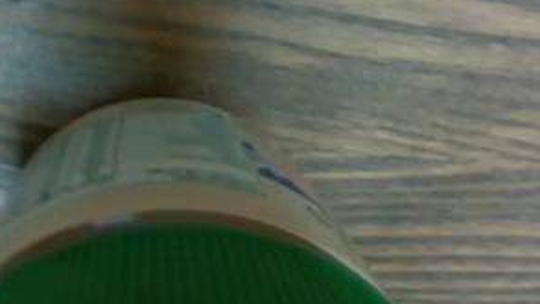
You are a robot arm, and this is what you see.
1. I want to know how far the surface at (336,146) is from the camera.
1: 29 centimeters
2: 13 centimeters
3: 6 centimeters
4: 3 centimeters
2: 13 centimeters
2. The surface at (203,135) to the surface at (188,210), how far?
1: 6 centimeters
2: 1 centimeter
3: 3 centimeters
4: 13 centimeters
3: 3 centimeters
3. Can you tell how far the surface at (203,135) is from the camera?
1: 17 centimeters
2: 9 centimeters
2: 9 centimeters
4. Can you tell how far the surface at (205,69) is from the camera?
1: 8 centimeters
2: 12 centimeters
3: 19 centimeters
2: 12 centimeters
